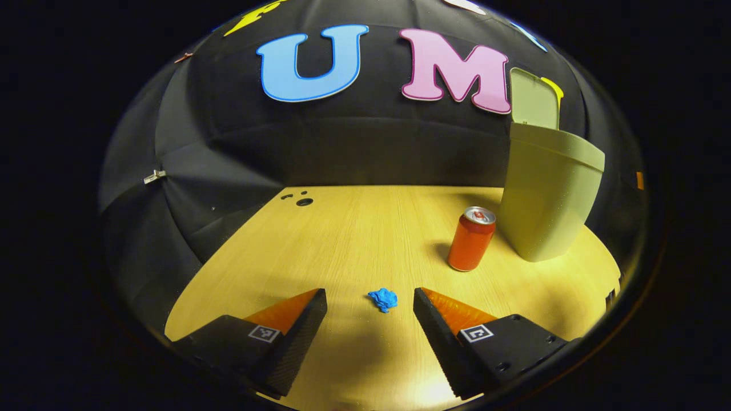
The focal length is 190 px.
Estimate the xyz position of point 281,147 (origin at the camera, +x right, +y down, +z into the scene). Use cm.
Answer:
(-26.7, -22.7, 50.1)

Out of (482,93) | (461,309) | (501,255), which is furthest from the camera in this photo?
(482,93)

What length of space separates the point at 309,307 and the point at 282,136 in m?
0.54

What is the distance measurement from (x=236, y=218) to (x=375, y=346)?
2.254 ft

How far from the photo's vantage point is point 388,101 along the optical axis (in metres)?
0.41

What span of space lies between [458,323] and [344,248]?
0.28 meters

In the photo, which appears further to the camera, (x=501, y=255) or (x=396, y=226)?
(x=396, y=226)

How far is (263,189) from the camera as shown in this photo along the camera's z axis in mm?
606

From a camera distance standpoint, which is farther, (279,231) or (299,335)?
(279,231)

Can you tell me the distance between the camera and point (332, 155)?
53.0cm

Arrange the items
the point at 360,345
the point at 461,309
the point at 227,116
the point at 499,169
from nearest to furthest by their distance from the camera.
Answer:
the point at 461,309, the point at 360,345, the point at 227,116, the point at 499,169

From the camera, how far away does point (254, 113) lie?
0.41 meters

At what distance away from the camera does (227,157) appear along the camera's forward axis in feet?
1.61

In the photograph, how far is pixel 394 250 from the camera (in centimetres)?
34.1

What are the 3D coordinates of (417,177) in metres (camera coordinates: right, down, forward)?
(0.170, -0.126, 0.576)

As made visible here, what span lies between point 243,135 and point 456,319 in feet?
2.26

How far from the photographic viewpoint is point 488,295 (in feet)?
0.70

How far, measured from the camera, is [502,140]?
43.2 cm

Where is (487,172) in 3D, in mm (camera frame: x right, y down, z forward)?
(428, -152, 527)

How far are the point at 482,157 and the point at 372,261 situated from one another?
0.51m

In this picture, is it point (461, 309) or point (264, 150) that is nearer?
point (461, 309)

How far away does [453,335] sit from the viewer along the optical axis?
0.07m

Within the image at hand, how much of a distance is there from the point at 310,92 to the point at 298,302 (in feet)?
1.72
